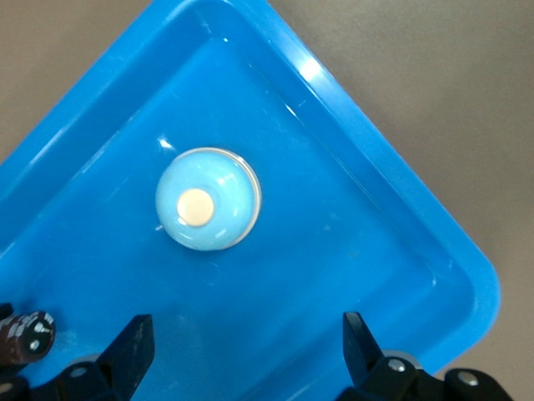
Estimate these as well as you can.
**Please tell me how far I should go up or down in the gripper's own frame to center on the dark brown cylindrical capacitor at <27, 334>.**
Down: 31 mm

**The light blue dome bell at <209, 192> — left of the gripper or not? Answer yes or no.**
Yes

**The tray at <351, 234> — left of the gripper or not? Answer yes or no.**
No

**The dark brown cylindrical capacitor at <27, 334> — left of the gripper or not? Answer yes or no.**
Yes

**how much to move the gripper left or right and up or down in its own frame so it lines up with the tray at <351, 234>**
Right: 66 mm; up: 33 mm

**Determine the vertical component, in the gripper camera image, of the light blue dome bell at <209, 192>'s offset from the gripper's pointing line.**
Up: 63 mm

